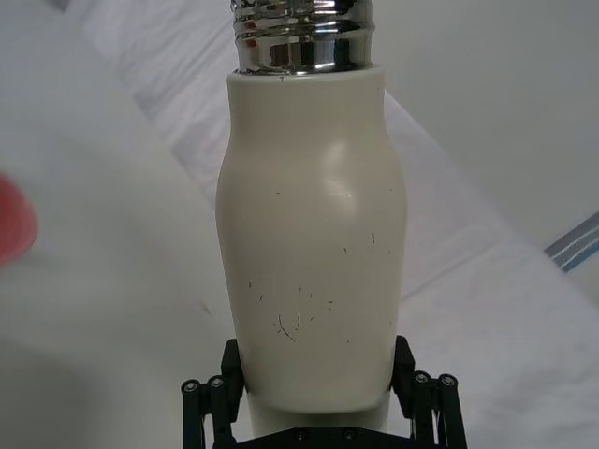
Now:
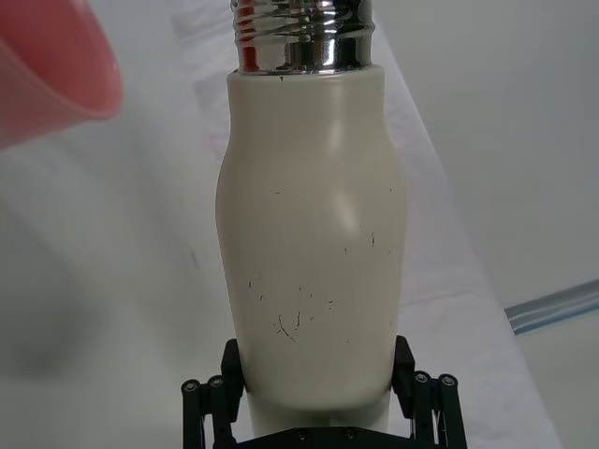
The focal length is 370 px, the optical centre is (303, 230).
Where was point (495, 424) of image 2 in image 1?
[571, 368]
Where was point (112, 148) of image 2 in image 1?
[96, 241]
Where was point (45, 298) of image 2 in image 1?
[55, 400]
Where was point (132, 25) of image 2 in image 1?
[92, 122]
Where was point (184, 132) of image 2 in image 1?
[170, 194]
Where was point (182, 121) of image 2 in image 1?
[165, 185]
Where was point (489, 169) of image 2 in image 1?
[480, 112]
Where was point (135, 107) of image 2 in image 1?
[111, 194]
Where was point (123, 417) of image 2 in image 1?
out of view
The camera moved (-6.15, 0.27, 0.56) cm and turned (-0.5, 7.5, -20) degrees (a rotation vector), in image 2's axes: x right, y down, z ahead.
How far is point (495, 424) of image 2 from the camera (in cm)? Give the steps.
Match in image 1: (571, 368)
Lens distortion: small
Corrected for the turn = (571, 368) rotated by (0.5, -7.5, 20) degrees = (447, 424)
Shift in x = 447 − 495 = -48 px
Pixels from centre = 447 − 303 = 144 px
Depth = (focal length × move right − pixels from centre × move ahead) ÷ shift = (370 × (-6.15) − 144 × 0.56) ÷ (-48) = (-2275.5 − 80.64) ÷ (-48) = -2356.14 ÷ (-48) = 49.1 cm
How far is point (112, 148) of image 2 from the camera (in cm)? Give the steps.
Match in image 1: (96, 241)
Lens distortion: small
Corrected for the turn = (96, 241) rotated by (0.5, -7.5, 20) degrees = (38, 152)
Shift in x = 38 − 112 = -74 px
Pixels from centre = 38 − 303 = -265 px
Depth = (focal length × move right − pixels from centre × move ahead) ÷ shift = (370 × (-6.15) − (-265) × 0.56) ÷ (-74) = (-2275.5 − (-148.4)) ÷ (-74) = -2127.1 ÷ (-74) = 28.7 cm
